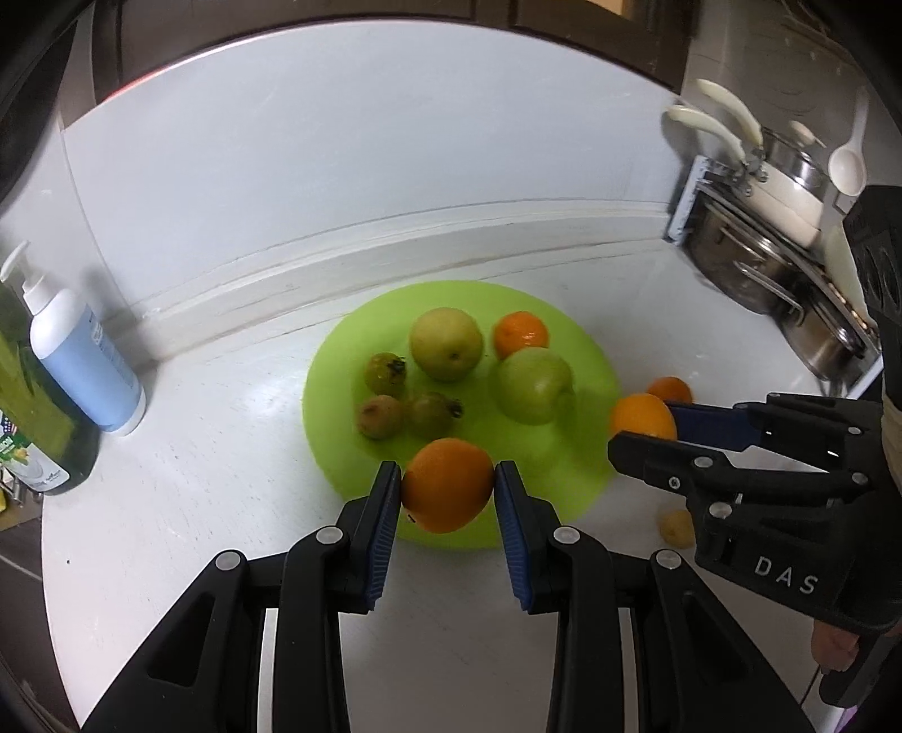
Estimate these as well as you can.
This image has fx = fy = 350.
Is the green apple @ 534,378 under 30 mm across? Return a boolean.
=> false
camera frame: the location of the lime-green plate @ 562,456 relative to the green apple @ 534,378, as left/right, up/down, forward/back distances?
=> right by 22 mm, then down by 49 mm, then forward by 10 mm
